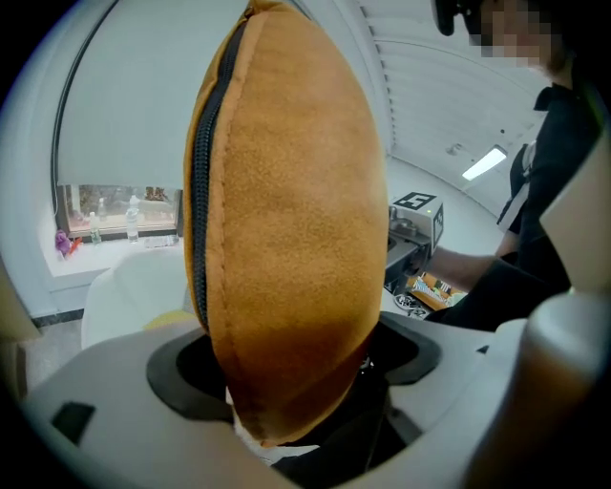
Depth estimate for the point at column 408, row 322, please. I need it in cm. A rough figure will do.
6 cm
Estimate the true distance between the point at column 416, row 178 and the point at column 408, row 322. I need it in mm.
3907 mm
